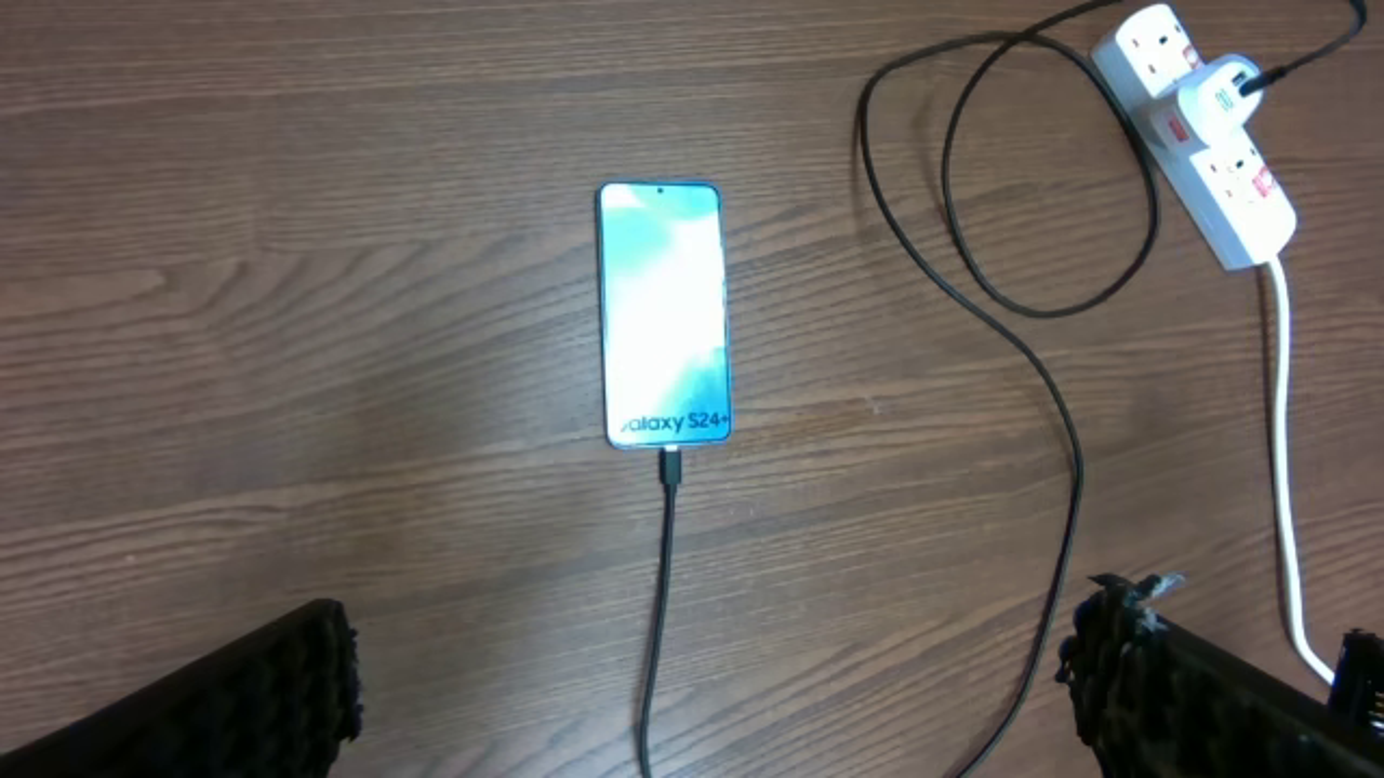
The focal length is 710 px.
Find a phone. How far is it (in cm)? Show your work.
Location: (664, 325)
Endpoints: (658, 184), (670, 443)
Apparent size = √((670 − 658)² + (443 − 184)²) = 259 px
Physical size ≈ 15.6 cm
Distance from the camera = focal length × physical size / apparent size = 710 × 15.6 / 259 = 42.8 cm
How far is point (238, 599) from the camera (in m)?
0.36
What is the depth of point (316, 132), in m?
0.39
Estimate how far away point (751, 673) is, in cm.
43.2
